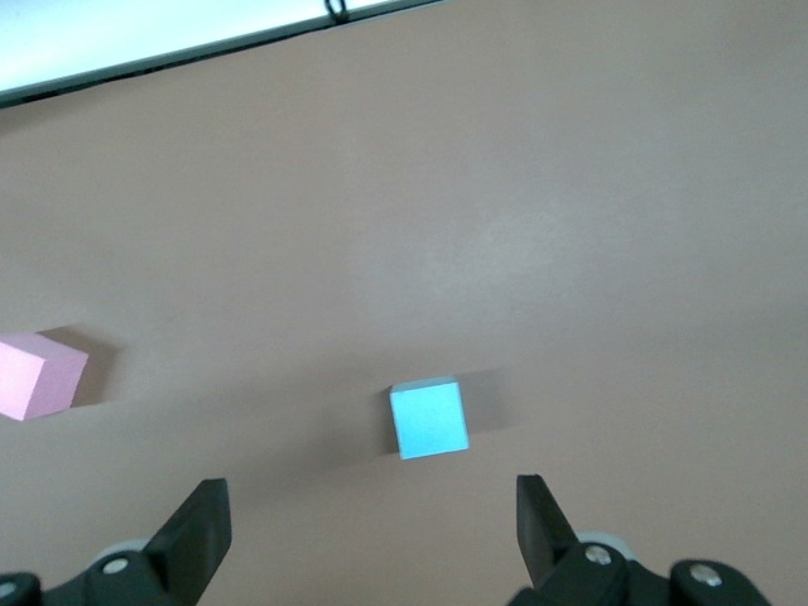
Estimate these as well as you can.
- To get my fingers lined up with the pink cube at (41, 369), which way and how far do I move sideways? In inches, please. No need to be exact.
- 13 in left
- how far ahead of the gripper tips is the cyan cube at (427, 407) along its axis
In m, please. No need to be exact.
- 0.26 m
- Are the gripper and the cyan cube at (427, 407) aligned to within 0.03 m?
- nope
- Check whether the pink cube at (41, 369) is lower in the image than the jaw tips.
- nope
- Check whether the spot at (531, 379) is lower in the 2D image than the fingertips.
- nope
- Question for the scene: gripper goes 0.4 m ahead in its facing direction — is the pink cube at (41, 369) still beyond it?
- nope
